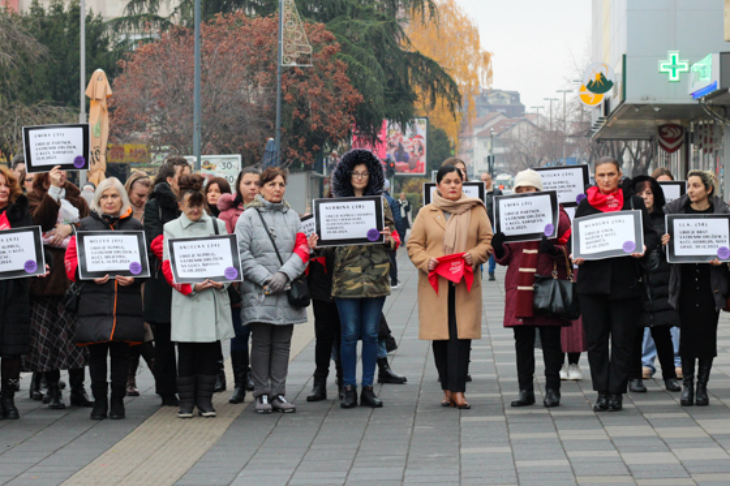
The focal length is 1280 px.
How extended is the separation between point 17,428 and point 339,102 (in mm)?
33823

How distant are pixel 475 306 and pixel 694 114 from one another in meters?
27.7

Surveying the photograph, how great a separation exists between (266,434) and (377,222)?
1.91 m

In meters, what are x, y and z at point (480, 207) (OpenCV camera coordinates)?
(0.91, -0.28, 10.06)

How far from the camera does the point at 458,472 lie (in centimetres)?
753

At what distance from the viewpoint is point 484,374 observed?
12138 millimetres

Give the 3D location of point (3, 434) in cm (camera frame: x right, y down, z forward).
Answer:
(-257, 136, 921)

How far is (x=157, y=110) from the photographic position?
133 ft

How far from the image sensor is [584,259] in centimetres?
952

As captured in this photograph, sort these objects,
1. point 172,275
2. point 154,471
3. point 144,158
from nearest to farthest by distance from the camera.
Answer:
point 154,471 → point 172,275 → point 144,158

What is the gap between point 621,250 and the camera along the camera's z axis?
936cm

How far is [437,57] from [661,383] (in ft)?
183

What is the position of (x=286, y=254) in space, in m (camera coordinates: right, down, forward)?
(-0.61, 0.09, 9.97)

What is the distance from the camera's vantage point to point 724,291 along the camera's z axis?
9.80 meters

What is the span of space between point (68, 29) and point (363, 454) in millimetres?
52314

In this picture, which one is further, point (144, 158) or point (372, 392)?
point (144, 158)

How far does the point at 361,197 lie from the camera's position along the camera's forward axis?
9.95 m

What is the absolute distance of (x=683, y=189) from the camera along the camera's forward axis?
13.1m

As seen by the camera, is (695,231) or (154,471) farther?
(695,231)

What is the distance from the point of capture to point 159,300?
992 centimetres

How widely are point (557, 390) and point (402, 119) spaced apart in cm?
3538

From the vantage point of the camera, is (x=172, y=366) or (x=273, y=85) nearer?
(x=172, y=366)

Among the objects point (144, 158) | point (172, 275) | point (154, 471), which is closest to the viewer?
point (154, 471)
